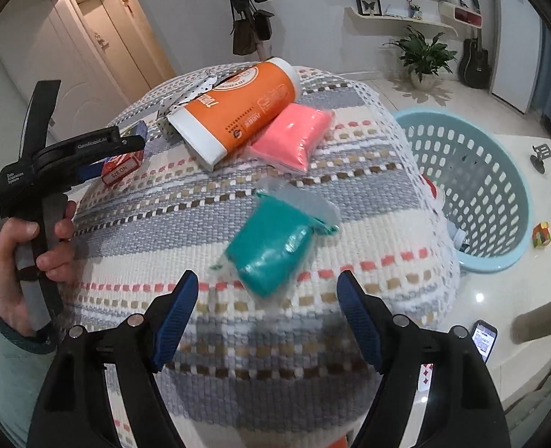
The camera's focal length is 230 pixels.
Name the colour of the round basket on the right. The round basket is light teal.
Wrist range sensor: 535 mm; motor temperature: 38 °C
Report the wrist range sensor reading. 535 mm
Give me the range from the camera to the point at (103, 94). Answer in a sentence. The point at (103, 94) sits 1397 mm from the camera.
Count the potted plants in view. One potted plant.
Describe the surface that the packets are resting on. They are resting on a striped, woven cloth with a speckled pattern.
